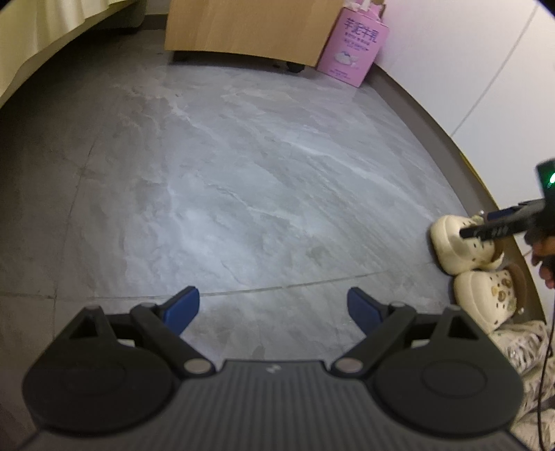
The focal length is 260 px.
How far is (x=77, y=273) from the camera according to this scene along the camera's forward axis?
20.8 cm

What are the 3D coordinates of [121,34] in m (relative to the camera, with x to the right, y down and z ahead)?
(-0.551, -0.698, 0.588)

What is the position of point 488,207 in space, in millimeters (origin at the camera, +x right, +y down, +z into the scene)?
(512, -54, 456)

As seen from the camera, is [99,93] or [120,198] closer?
[120,198]

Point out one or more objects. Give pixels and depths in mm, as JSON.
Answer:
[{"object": "wooden cabinet", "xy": [242, 27], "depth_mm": 454}, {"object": "pink carton", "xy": [353, 45], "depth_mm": 624}]

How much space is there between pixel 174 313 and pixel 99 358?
4.9cm

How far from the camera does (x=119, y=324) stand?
76 millimetres

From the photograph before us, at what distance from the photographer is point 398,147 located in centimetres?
57.0

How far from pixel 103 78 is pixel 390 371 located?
676 millimetres

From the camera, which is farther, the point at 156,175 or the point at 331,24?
the point at 331,24

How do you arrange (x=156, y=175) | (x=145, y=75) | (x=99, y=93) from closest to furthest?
(x=156, y=175)
(x=99, y=93)
(x=145, y=75)

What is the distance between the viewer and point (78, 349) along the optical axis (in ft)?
0.176

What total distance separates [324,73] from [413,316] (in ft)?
2.804

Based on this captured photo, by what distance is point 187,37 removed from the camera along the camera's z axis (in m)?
0.440

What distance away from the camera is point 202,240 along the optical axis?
278mm

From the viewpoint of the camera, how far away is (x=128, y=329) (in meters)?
0.078

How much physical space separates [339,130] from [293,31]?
11.43 inches

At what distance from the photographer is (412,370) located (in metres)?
0.054
